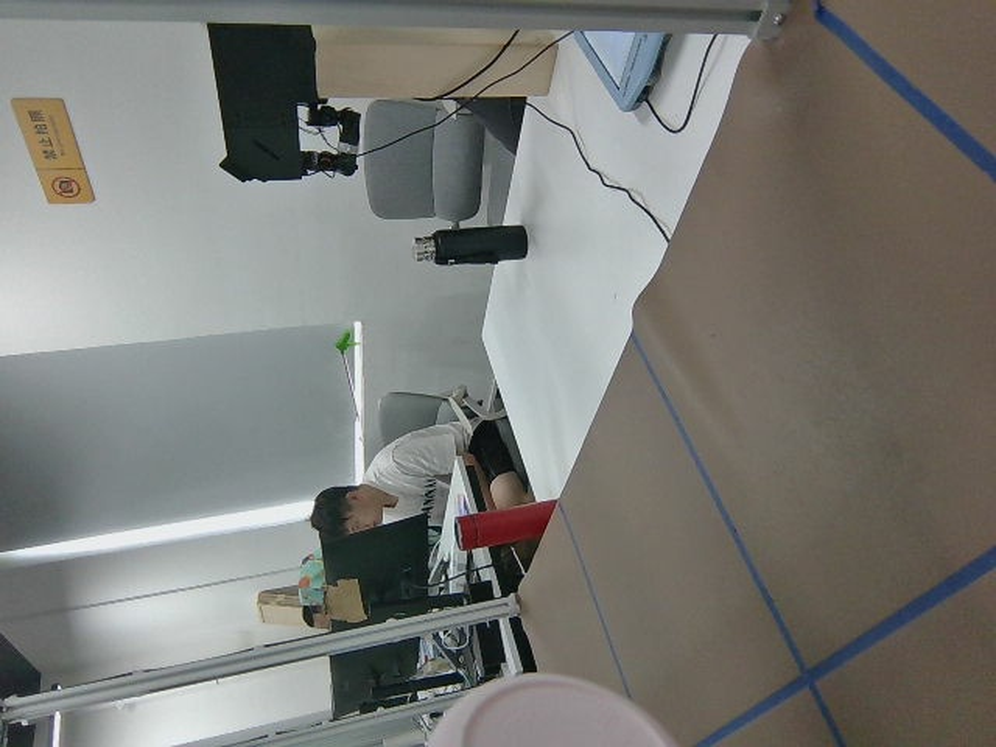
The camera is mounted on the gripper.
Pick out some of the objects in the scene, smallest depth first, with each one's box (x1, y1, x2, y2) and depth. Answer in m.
- black monitor: [209, 23, 317, 181]; 1.102 m
- red cylinder: [456, 500, 557, 549]; 1.313 m
- black bottle: [414, 226, 528, 266]; 1.409 m
- yellow sign: [12, 98, 95, 204]; 2.373 m

